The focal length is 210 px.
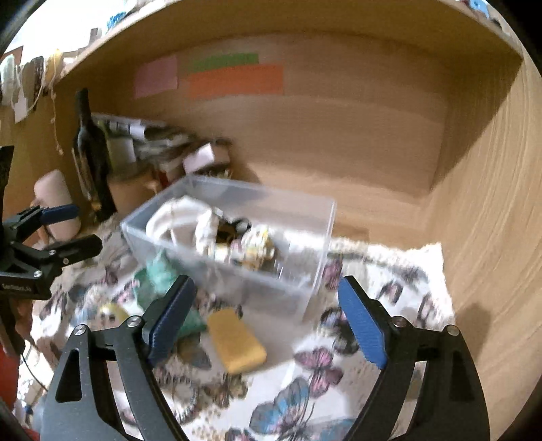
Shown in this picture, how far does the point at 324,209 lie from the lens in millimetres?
292

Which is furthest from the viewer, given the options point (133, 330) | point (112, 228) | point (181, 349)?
point (112, 228)

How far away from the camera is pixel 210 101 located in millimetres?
369

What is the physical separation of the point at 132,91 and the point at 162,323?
1.926ft

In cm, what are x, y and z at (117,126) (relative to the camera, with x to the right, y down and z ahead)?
(-29.5, -19.5, 30.3)

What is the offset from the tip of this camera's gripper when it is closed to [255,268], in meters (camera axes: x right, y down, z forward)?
(-0.012, 0.008, 0.080)

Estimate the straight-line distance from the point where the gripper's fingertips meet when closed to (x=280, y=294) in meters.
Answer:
0.06

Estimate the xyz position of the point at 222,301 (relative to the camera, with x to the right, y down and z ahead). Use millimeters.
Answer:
(-53, 91, 236)

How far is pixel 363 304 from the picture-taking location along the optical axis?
80mm

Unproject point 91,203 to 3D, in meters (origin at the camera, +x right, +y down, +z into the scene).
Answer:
(-0.345, -0.042, 0.306)

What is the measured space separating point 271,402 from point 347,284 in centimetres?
14.0

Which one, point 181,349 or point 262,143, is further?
point 262,143

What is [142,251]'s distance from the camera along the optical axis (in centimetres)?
24.9

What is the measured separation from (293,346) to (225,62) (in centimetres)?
46.9

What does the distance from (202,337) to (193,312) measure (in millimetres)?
30

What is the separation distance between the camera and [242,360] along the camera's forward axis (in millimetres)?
151

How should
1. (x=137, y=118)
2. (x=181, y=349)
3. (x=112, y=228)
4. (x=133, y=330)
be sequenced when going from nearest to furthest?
(x=133, y=330), (x=181, y=349), (x=112, y=228), (x=137, y=118)

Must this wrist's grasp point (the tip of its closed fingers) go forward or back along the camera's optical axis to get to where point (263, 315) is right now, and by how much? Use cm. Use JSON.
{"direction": "forward", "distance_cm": 9.1}

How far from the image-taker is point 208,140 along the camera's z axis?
387 millimetres

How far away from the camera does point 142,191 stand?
31.0cm

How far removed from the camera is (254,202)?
333mm

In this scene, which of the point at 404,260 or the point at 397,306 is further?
the point at 404,260

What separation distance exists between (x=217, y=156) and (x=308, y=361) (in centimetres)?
36.3

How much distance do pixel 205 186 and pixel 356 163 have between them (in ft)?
0.92

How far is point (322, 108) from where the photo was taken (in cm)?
32.4

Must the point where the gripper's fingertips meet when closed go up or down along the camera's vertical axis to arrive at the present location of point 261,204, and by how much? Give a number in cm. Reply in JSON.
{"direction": "up", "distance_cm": 6.9}

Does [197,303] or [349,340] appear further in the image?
[197,303]
